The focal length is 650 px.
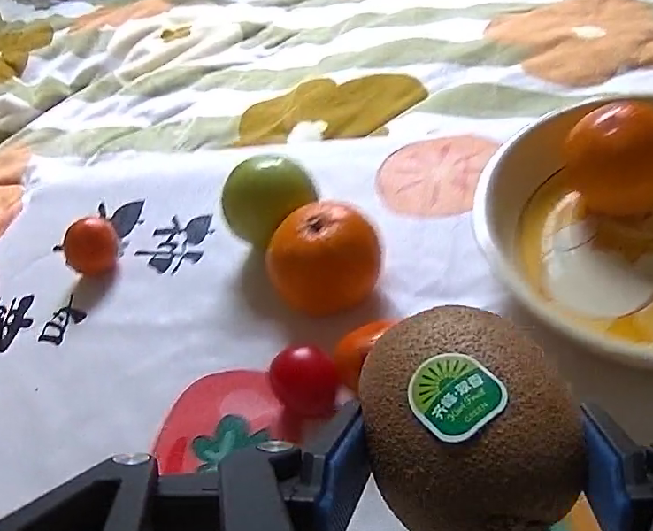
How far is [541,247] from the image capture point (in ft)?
1.070

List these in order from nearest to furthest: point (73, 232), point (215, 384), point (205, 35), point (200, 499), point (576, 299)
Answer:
point (200, 499)
point (576, 299)
point (215, 384)
point (73, 232)
point (205, 35)

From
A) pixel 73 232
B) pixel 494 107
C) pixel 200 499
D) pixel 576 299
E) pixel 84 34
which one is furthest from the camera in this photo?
pixel 84 34

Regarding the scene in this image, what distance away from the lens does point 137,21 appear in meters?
1.187

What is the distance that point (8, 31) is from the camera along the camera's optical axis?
1.327 metres

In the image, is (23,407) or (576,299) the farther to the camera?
(23,407)

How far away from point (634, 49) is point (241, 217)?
2.213ft

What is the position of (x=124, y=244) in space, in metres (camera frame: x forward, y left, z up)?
(0.431, 0.137, 0.013)

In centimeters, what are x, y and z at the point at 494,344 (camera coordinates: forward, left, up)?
(12.6, -3.2, -1.6)

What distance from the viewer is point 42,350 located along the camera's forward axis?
38.0 cm

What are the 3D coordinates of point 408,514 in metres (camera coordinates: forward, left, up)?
(0.123, -0.015, -0.049)

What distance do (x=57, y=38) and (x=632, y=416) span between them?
4.362 ft

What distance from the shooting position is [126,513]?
80 mm

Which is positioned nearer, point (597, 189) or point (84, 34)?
point (597, 189)

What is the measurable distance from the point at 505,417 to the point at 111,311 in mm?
319

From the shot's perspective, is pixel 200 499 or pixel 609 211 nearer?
pixel 200 499

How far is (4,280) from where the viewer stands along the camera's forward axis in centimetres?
44.1

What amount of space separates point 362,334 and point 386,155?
17.6 centimetres

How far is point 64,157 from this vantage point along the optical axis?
3.225ft

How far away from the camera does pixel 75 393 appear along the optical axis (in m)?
0.348

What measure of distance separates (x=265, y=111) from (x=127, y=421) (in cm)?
64.1

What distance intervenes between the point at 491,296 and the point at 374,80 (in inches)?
23.58

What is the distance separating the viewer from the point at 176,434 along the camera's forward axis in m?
0.312
